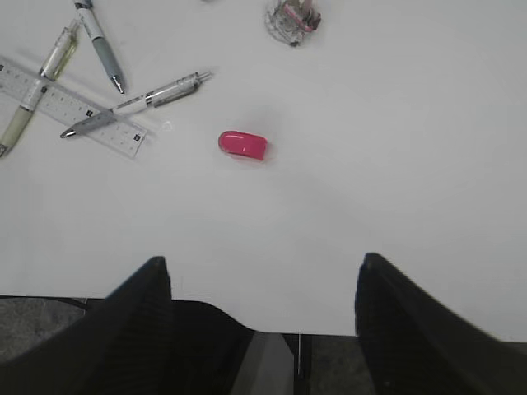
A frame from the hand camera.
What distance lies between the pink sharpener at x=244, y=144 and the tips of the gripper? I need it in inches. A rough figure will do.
8
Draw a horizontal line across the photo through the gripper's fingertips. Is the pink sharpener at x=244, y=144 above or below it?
above
